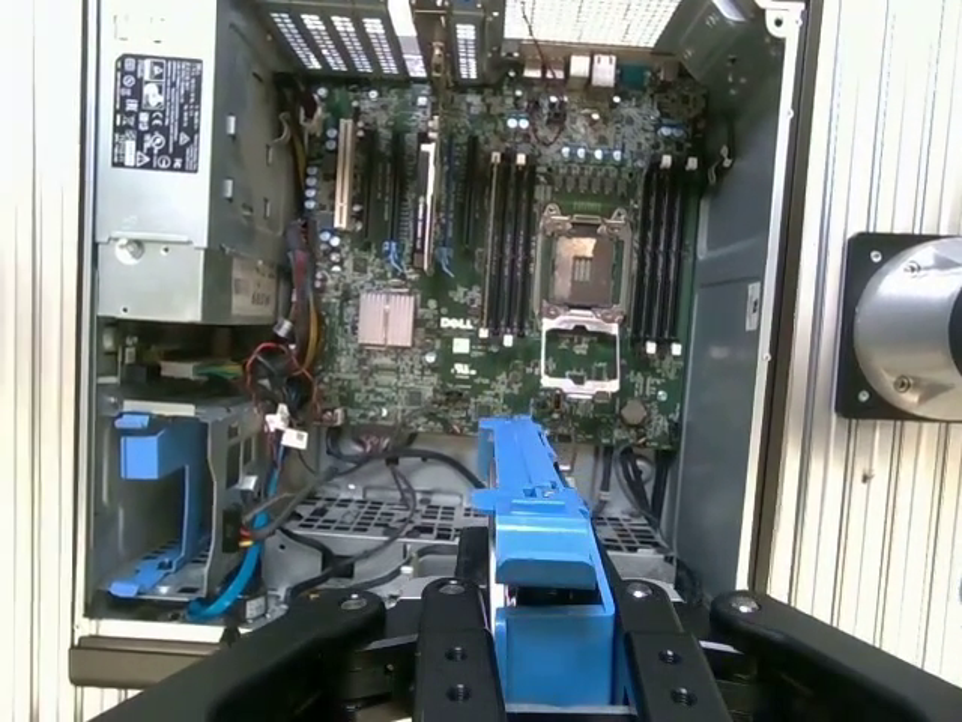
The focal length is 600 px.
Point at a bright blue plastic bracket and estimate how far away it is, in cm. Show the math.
Location: (556, 650)
Opposite edges: (495, 570), (599, 553)
Span in pixels = √((599 − 495)² + (570 − 553)²) = 105 px
True span ≈ 2.0 cm
Depth = focal length × true span / span in pixels = 600 × 2.0 / 105 = 11.4 cm
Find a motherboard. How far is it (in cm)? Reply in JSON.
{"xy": [502, 232], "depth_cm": 49.3}
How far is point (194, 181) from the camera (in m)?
0.347
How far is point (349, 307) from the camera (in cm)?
50.0
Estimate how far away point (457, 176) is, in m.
0.490
